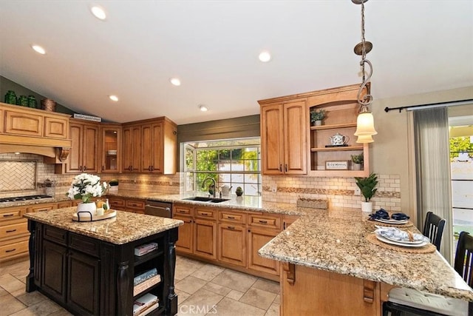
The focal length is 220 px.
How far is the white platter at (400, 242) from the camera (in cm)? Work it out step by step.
Edges: (376, 239), (429, 242)
Actual size ~ 36.8 cm
Size in the image = sqrt((429 - 376)**2 + (242 - 239)**2) = 53 px
Distance from the camera = focal length * actual size / size in the image = 220 * 36.8 / 53 = 152.8 cm
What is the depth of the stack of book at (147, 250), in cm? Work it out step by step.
Edges: (134, 253), (158, 245)
Actual size ~ 23.0 cm
Size in the image = sqrt((158 - 134)**2 + (253 - 245)**2) = 25 px
Distance from the camera = focal length * actual size / size in the image = 220 * 23.0 / 25 = 202.4 cm
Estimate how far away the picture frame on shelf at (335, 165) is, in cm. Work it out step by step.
Edges: (325, 165), (349, 165)
Actual size ~ 32.5 cm
Size in the image = 349 - 325 = 24 px
Distance from the camera = focal length * actual size / size in the image = 220 * 32.5 / 24 = 297.9 cm
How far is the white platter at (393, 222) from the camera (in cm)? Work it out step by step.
Edges: (374, 220), (408, 222)
Actual size ~ 33.6 cm
Size in the image = sqrt((408 - 374)**2 + (222 - 220)**2) = 34 px
Distance from the camera = focal length * actual size / size in the image = 220 * 33.6 / 34 = 217.4 cm
